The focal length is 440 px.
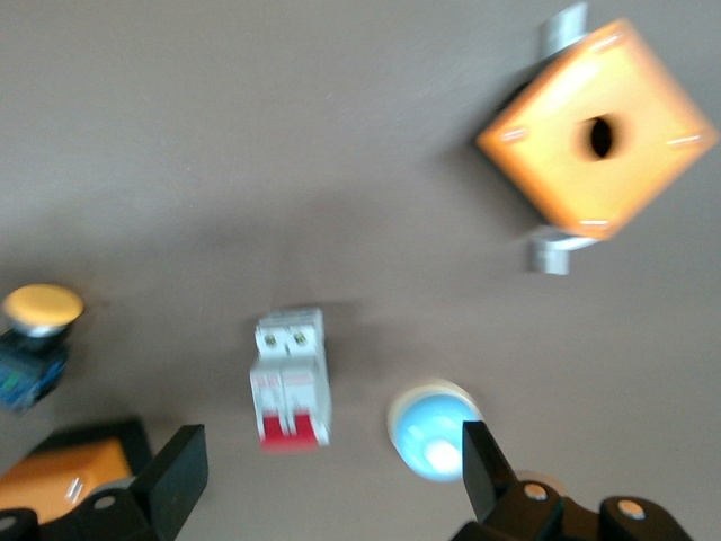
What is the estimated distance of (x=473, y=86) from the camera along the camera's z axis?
0.852 feet

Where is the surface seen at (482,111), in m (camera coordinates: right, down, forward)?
(0.072, -0.098, 0.263)

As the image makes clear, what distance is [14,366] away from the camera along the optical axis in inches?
10.51

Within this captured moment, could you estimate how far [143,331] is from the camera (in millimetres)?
298

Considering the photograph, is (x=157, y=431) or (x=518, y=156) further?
(x=157, y=431)

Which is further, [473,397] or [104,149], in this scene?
[473,397]

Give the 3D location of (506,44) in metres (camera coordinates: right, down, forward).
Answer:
(0.084, -0.134, 0.254)

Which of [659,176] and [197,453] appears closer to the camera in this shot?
[197,453]

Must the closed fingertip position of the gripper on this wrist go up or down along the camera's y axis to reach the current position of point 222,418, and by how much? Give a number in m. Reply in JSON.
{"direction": "down", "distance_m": 0.046}

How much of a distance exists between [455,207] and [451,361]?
106 millimetres

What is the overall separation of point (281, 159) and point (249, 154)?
0.065 feet

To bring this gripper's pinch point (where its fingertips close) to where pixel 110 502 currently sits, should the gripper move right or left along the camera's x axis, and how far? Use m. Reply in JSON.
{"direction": "left", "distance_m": 0.049}

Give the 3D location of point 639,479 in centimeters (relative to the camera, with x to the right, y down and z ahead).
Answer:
(20.9, 15.7, 32.6)

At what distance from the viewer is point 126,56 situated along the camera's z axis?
0.256 metres

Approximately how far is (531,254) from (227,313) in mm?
207

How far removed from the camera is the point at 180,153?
10.63 inches

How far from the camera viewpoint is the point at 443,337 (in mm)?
299

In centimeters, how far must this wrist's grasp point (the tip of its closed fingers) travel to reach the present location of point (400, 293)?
14.0

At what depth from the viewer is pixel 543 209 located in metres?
0.235

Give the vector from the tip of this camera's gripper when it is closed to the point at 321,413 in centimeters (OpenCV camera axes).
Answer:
(-1.4, 2.3, 9.2)

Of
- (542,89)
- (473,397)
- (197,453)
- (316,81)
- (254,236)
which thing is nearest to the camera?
(197,453)

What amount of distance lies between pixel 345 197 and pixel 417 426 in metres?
0.154

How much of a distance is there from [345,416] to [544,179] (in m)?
0.207

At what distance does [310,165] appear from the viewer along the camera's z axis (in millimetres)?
272

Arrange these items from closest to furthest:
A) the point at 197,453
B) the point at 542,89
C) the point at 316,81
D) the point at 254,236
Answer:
the point at 197,453
the point at 542,89
the point at 316,81
the point at 254,236

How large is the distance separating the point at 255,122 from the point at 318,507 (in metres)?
0.283

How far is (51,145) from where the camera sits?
0.269m
